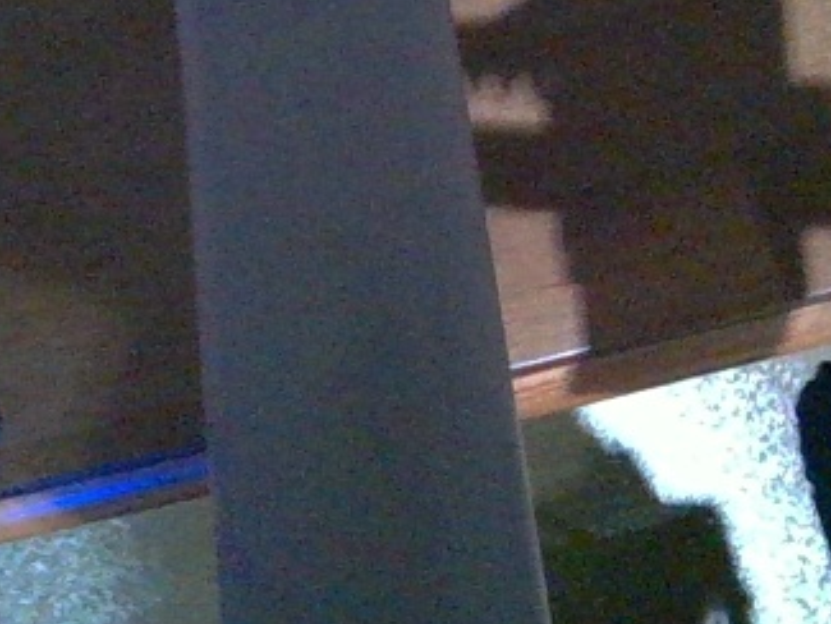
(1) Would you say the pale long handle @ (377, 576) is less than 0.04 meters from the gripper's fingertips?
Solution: yes
